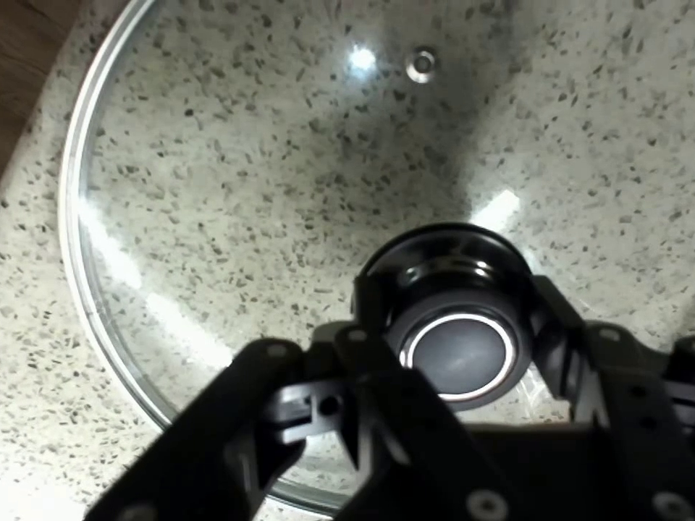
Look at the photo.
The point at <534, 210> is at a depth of 206 mm.
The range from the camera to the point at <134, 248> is 203 mm.
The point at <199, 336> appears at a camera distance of 222 mm.
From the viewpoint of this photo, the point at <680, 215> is 211 mm away.
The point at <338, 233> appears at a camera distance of 205 mm.
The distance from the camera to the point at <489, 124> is 190 mm.
